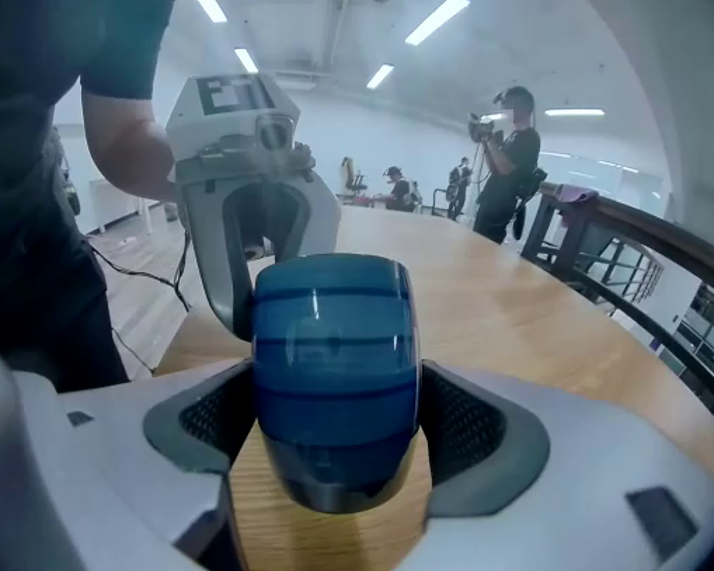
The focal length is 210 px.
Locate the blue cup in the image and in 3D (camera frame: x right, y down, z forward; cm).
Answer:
[335,368], at (-0.8, 3.2, 7.9)

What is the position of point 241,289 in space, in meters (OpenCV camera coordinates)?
(-0.053, 0.003, 0.090)

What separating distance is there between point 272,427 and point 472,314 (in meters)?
0.291

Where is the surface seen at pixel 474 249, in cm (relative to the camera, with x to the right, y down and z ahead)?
(36.4, -10.5, 60.5)

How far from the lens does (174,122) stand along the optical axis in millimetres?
79

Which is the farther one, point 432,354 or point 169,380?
point 432,354

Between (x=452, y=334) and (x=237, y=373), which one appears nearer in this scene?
(x=237, y=373)

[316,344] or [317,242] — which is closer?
[316,344]

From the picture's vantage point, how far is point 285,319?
0.070m

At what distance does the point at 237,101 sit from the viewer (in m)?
0.099

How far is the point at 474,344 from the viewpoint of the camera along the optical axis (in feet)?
0.781

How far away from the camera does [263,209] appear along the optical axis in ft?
0.407

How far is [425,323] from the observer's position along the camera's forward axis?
26.1 cm

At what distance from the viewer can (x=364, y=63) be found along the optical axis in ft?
10.373

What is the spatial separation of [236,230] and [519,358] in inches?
12.33

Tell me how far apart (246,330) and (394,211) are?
93.6 centimetres

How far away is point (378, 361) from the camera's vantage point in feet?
0.271

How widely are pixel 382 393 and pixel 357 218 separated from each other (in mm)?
675
